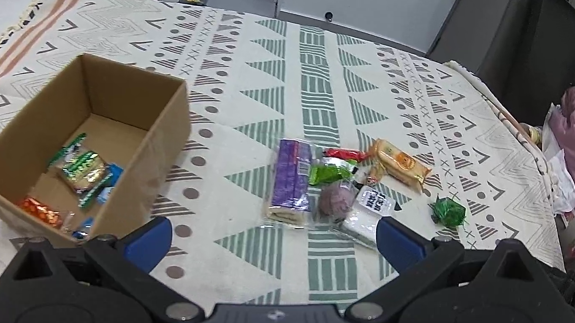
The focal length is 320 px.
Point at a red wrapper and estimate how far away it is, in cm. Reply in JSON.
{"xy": [343, 154], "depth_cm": 41.3}
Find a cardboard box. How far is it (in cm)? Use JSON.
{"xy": [153, 154], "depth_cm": 26.9}
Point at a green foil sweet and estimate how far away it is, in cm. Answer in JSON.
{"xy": [448, 211], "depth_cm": 36.8}
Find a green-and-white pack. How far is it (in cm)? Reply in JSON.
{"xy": [83, 168], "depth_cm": 29.3}
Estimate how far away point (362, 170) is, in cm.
41.9
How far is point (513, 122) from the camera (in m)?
0.57
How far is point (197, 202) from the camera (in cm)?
33.6
